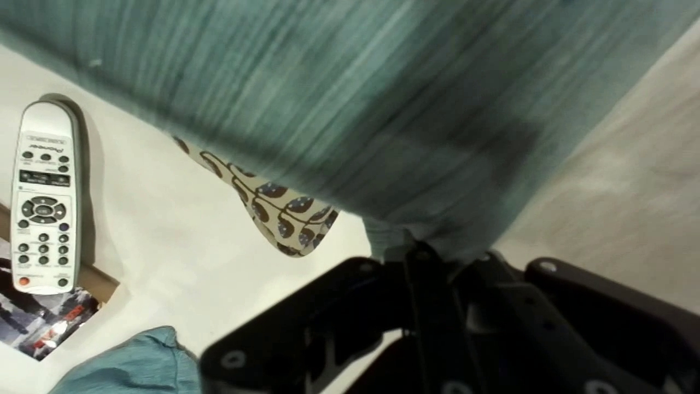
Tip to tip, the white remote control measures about 167 mm.
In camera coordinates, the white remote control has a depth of 326 mm.
